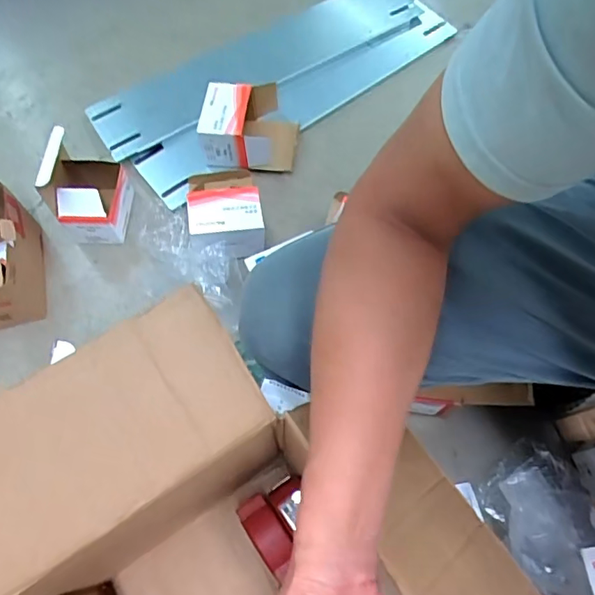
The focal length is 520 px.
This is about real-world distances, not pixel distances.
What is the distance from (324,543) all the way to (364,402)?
0.294 feet

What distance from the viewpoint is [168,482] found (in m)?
0.422

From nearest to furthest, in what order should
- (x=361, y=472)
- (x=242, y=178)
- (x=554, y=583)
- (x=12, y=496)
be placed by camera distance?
(x=361, y=472)
(x=12, y=496)
(x=554, y=583)
(x=242, y=178)

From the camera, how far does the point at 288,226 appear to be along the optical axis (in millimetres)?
862

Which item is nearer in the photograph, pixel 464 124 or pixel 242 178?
pixel 464 124

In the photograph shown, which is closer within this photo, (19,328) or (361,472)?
(361,472)

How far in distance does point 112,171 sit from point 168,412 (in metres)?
0.517

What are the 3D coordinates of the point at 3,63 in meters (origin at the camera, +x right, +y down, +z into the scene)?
(-0.604, -0.480, 1.064)

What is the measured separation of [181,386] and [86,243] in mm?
493

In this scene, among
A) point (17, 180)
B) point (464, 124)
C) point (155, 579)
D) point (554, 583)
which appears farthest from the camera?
point (17, 180)

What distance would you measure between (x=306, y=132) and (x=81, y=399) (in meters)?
0.675

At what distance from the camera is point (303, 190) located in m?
0.859

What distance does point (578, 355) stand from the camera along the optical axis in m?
0.424

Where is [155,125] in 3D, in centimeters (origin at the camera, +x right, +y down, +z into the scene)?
(-25.9, -31.4, 94.8)

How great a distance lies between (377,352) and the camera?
1.096 feet

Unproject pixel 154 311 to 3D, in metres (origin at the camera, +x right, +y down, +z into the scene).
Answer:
(-0.117, 0.012, 0.425)

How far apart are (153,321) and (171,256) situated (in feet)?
1.257

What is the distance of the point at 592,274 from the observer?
407mm

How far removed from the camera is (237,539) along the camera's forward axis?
2.114 ft

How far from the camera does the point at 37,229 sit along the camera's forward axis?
2.717 feet

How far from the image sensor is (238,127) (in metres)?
0.827

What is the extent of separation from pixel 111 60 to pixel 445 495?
1038mm

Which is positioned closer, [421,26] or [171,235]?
[171,235]
